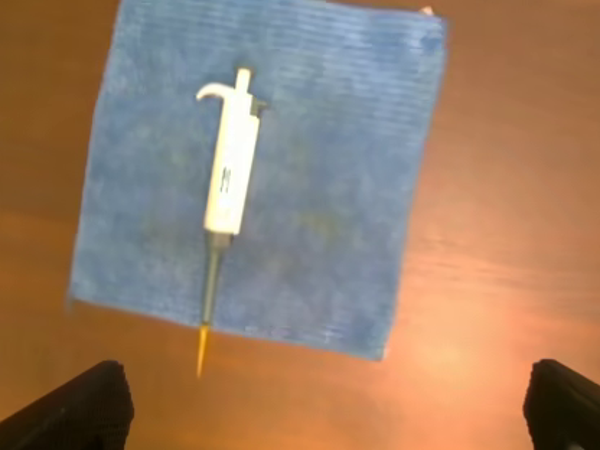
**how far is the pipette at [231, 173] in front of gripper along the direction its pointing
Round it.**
Roughly 30 centimeters ahead of the tips.

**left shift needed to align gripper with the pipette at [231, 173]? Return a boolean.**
True

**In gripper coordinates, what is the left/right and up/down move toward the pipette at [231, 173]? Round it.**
It's 9 centimeters left and 7 centimeters down.

